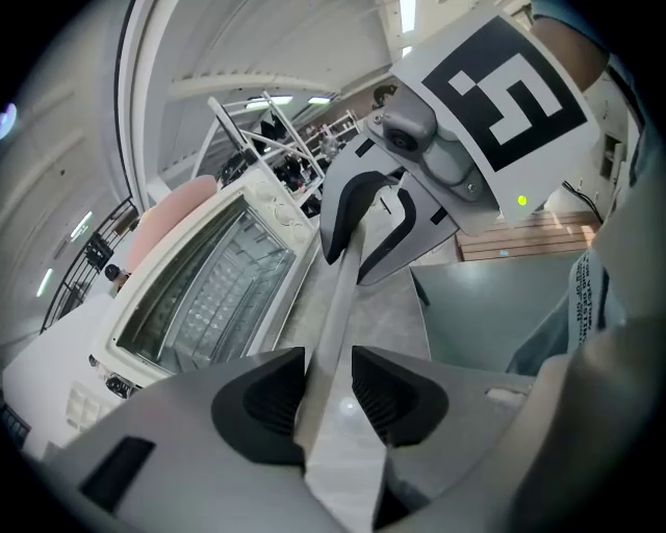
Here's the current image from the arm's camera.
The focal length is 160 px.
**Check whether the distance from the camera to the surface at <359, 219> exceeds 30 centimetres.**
no

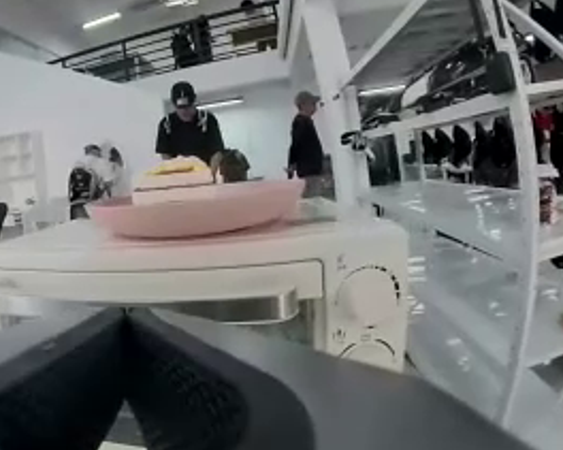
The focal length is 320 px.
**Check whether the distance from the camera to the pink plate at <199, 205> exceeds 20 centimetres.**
yes

